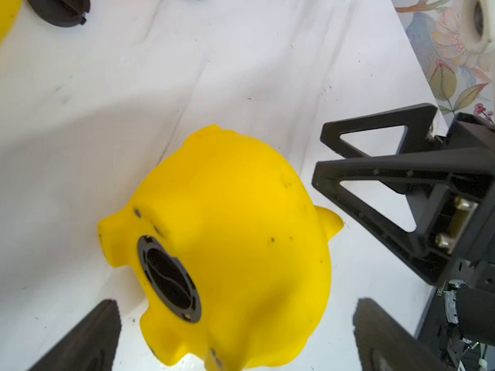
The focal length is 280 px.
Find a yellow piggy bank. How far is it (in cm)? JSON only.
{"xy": [221, 233], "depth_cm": 11.0}
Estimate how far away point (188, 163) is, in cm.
12.0
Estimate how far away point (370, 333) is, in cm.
8.8
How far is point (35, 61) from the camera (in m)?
0.166
